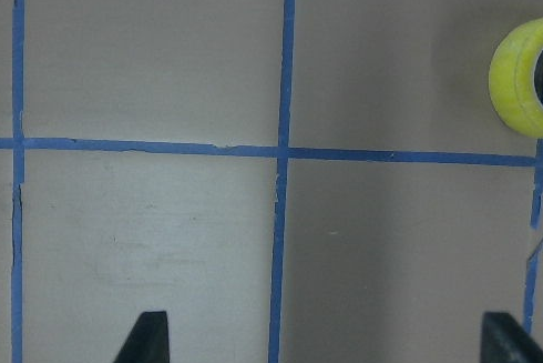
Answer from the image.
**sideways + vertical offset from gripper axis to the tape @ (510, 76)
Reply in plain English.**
In the tool frame, pointing the fingers straight at the tape @ (510, 76) calls for a shift of 18cm right and 8cm up.

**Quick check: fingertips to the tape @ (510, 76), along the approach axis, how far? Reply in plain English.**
The forward offset of the tape @ (510, 76) from the gripper's fingertips along the tool axis is 28cm.

